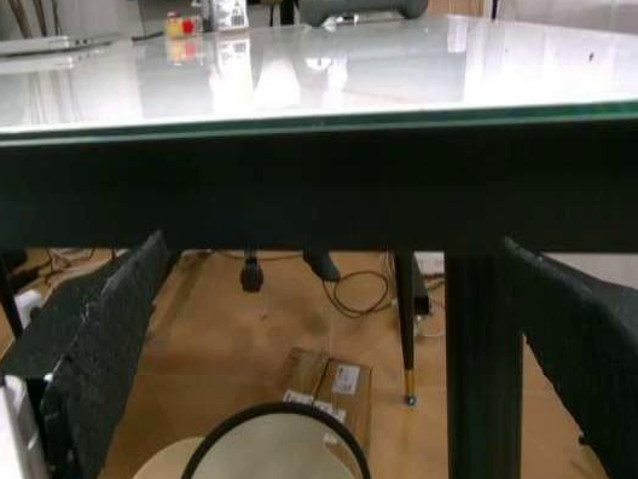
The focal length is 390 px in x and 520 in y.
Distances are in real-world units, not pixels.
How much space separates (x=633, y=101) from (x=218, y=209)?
14.7cm

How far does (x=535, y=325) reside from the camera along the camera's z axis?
0.111 m

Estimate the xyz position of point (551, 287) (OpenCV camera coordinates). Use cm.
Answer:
(5.8, 0.9, 10.3)

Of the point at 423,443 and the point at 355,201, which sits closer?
the point at 355,201

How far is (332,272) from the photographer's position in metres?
1.312

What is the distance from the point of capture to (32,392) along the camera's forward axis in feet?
0.215

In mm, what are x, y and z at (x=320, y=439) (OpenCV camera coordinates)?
(1, 208, 543)

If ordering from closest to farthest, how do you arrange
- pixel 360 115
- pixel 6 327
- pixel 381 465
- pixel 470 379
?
1. pixel 360 115
2. pixel 470 379
3. pixel 381 465
4. pixel 6 327

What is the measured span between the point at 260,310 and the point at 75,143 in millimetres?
1366

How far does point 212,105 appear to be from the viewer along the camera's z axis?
166 mm

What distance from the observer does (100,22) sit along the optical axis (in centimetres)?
236.3

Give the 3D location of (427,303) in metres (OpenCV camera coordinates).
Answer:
(0.336, 0.149, 1.262)

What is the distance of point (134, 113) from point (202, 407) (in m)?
1.085

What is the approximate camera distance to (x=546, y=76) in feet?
0.558

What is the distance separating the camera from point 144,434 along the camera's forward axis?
1056 mm

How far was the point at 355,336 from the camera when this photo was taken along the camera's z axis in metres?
1.362

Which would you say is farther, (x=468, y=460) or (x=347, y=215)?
(x=468, y=460)

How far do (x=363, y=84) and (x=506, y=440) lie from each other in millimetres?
201

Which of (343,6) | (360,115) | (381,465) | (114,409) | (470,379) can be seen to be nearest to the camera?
(114,409)

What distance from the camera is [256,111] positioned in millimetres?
150

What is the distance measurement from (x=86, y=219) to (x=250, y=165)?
3.27 inches

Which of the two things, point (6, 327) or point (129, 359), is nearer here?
point (129, 359)

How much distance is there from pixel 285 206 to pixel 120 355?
0.082m
